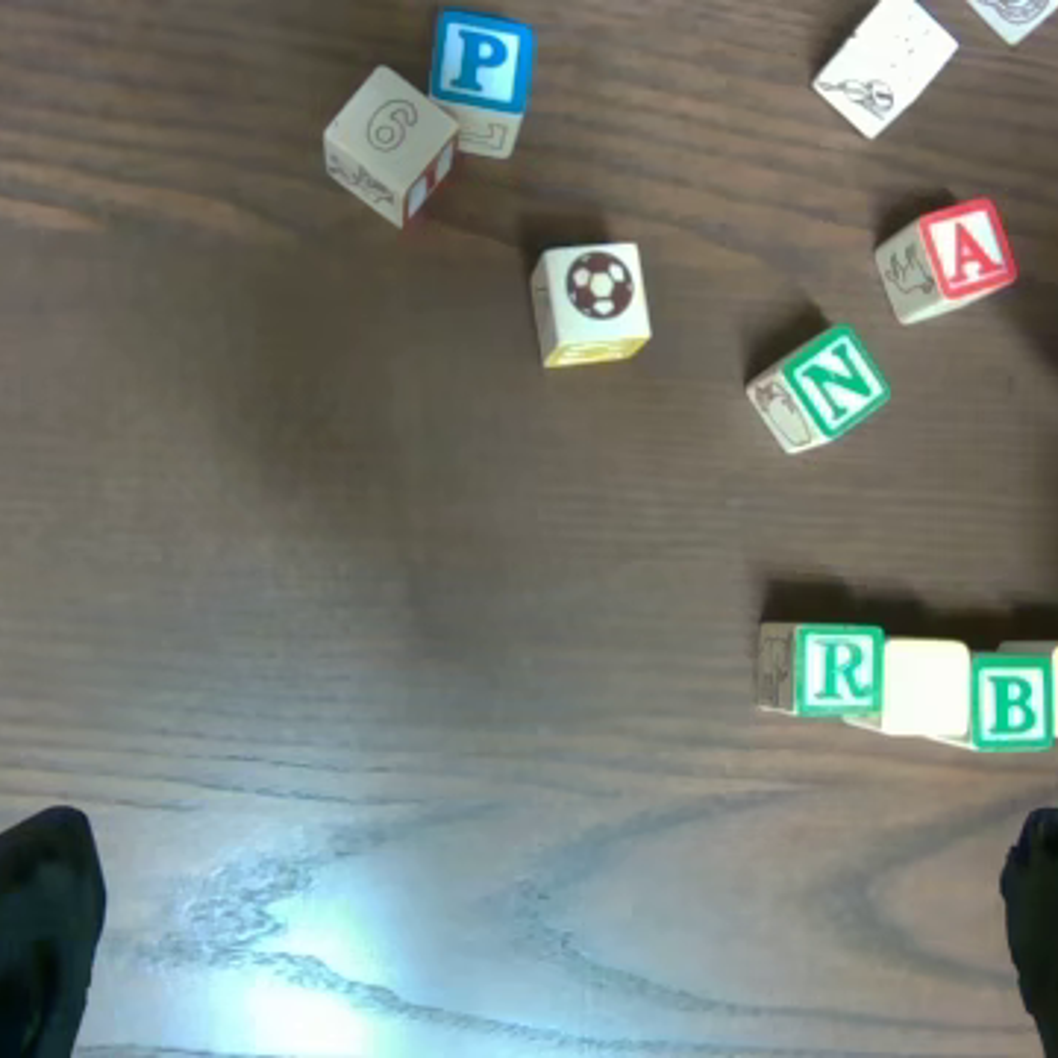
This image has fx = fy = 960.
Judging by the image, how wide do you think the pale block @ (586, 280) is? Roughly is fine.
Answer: approximately 34 mm
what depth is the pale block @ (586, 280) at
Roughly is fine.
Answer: approximately 294 mm
